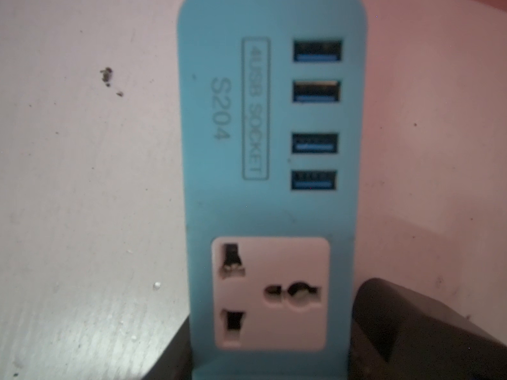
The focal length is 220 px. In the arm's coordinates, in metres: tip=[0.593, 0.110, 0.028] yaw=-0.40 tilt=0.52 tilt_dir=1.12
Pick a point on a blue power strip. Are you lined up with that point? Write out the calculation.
Blue power strip: at (268, 134)
Spot straight below the gripper: (266, 297)
Offset right in the picture ≈ -0.001 m
Offset up in the picture ≈ 0.061 m
Picture right, in the arm's axes = (cos(yaw), sin(yaw)) = (cos(-0.40), sin(-0.40)) = (0.921, -0.389)
Picture up, in the arm's axes = (-sin(yaw), cos(yaw)) = (0.389, 0.921)
Move = offset right × picture right + offset up × picture up = -0.001 × (0.921, -0.389) + 0.061 × (0.389, 0.921) = (0.023, 0.057) m
Target = tip + move = (0.593, 0.110) + (0.023, 0.057) = (0.616, 0.167) m
Distance to move = √(0.023² + 0.057²) = 0.061 m
Lined up (within 0.02 m)? 0.061 ≥ 0.02, so no
